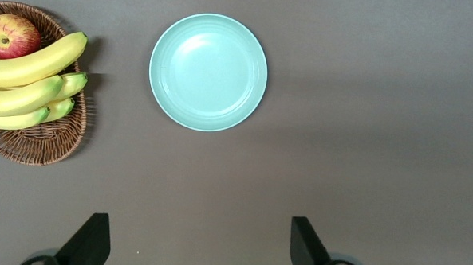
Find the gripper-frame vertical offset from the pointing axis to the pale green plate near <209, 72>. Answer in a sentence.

Move 106 mm up.

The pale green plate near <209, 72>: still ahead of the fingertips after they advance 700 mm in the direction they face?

no

